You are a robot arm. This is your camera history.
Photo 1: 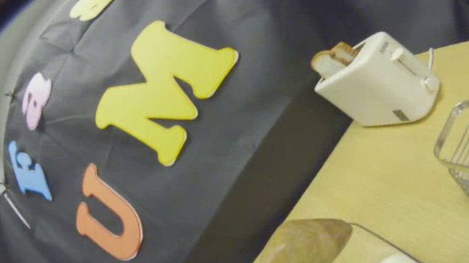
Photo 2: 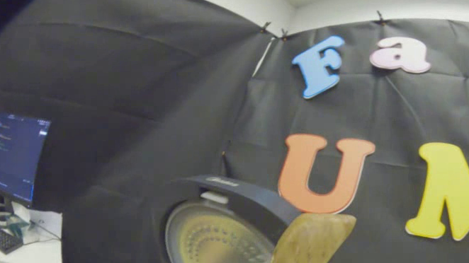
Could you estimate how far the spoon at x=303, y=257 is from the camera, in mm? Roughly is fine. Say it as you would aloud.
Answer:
Eighty-two millimetres.
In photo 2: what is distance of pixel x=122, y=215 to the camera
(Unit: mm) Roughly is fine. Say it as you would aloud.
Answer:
Eight hundred sixteen millimetres.
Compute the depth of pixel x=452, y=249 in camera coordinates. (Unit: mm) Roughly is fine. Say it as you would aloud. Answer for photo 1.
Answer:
One hundred thirty-six millimetres.
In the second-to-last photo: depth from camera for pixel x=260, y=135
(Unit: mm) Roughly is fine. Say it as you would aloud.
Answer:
Five hundred seventy-two millimetres.
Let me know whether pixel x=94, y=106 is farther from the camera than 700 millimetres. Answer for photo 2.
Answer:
Yes.
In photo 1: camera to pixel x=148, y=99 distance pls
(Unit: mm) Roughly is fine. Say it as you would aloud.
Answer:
Five hundred eighty-seven millimetres.
